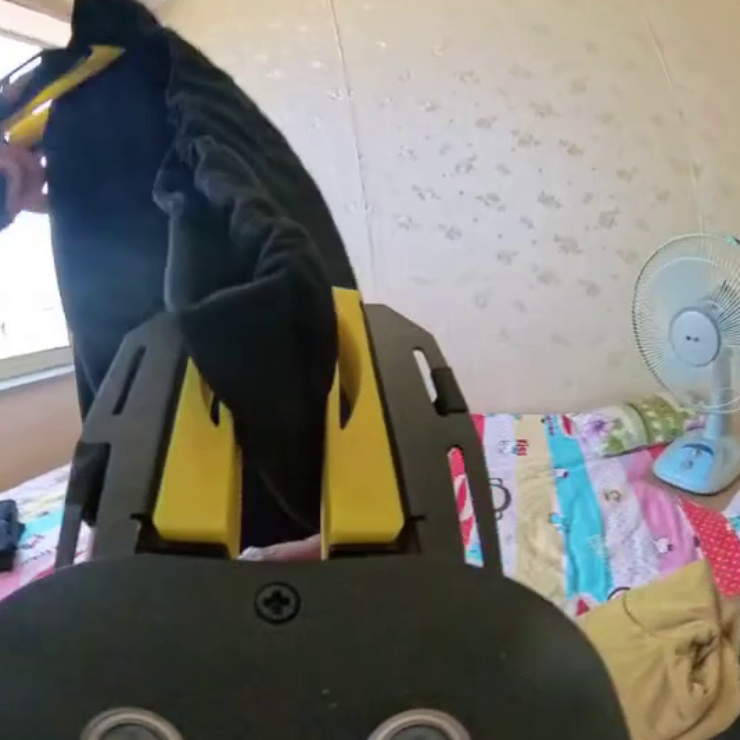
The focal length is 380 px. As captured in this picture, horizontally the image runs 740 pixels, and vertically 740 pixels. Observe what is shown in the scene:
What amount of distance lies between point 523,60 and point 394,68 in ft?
1.778

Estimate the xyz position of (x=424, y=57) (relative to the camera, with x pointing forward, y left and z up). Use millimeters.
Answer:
(1274, -299, 1245)

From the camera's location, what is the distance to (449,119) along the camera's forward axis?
1352mm

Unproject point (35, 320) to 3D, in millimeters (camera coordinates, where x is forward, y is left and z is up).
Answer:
(1574, 1800, 202)

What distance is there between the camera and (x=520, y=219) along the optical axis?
1421 millimetres

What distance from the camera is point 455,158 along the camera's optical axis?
55.31 inches

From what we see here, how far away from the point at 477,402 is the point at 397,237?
779mm

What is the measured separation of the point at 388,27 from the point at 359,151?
0.592 meters

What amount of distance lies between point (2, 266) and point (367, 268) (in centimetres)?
189.7

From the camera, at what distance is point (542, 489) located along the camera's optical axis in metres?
1.015

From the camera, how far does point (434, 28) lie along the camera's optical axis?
1.213m

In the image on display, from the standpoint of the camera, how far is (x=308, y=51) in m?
1.375

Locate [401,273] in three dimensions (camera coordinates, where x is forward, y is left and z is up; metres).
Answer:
(1.625, -0.139, 0.400)

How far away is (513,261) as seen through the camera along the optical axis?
148.5 cm

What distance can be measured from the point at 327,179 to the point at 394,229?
376mm

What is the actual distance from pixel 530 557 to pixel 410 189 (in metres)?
1.349

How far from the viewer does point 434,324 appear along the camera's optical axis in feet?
5.419

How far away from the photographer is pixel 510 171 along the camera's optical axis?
1362mm
